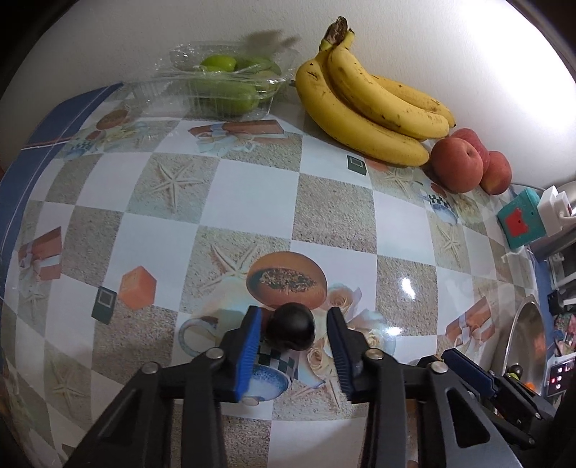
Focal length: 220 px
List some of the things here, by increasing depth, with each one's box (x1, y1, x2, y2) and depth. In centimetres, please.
black ball: [265, 302, 315, 351]; 11.4 cm
orange cube: [118, 266, 157, 311]; 12.1 cm
yellow banana: [327, 30, 450, 140]; 15.3 cm
clear plastic container: [131, 42, 299, 121]; 16.1 cm
green fruit: [254, 70, 280, 93]; 16.3 cm
green fruit: [210, 81, 260, 116]; 16.9 cm
yellow banana: [296, 49, 429, 166]; 18.1 cm
yellow banana: [372, 75, 456, 128]; 18.4 cm
red peach: [430, 137, 483, 193]; 18.6 cm

